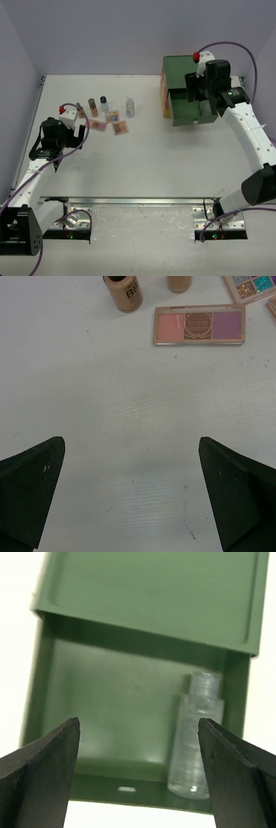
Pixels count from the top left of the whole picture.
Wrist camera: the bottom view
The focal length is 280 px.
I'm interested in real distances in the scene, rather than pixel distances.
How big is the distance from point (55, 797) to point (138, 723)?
0.590ft

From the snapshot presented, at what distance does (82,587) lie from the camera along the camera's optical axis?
21.5 centimetres

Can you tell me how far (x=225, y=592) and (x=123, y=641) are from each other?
0.110 m

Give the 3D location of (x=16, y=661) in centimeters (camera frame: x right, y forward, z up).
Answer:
(-18.4, 42.0, 4.3)

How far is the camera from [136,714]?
0.938 ft

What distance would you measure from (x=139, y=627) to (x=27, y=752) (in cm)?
14.4

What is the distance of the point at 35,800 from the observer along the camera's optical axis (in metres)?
0.089

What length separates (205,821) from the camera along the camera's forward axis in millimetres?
425

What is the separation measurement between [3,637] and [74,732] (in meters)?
0.347

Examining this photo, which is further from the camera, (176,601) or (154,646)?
(154,646)

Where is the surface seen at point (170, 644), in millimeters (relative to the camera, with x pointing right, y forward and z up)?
(34, 291, 48)

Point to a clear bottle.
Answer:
(193,736)

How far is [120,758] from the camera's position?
0.929 feet

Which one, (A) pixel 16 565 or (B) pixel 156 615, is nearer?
(B) pixel 156 615

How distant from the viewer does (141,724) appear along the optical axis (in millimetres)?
286

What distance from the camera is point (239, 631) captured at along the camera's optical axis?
227mm

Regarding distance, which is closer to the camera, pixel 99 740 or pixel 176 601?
pixel 176 601

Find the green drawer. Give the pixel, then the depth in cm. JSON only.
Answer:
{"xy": [103, 711], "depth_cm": 28.2}

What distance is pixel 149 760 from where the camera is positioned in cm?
28.7
